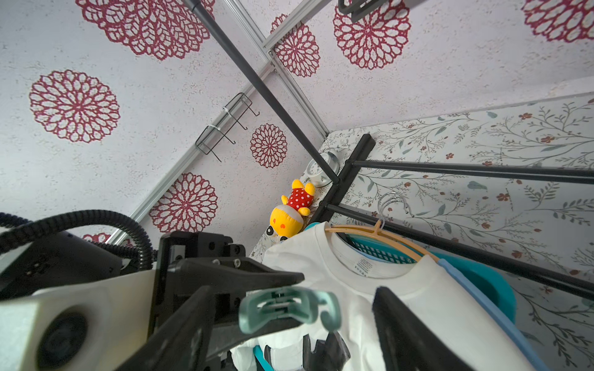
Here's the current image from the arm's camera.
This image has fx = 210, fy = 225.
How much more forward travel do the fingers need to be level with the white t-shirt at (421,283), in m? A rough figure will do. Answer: 0.11 meters
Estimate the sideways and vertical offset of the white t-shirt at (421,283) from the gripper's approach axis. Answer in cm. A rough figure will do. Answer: 15 centimeters to the right; 13 centimeters down
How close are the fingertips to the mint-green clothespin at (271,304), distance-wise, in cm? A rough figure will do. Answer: 4 centimeters
